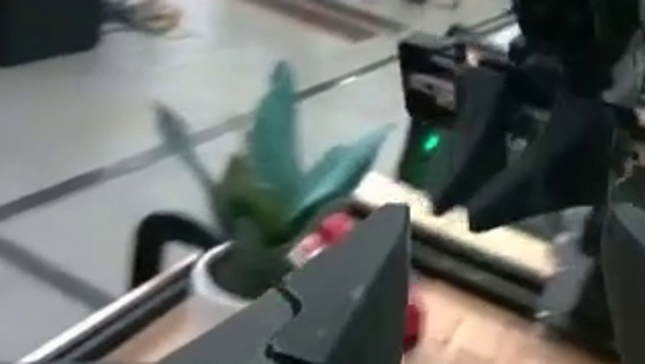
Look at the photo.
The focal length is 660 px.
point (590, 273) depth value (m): 0.689
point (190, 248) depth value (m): 0.710
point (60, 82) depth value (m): 3.247
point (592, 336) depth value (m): 0.673
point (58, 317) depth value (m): 1.885
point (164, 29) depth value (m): 4.204
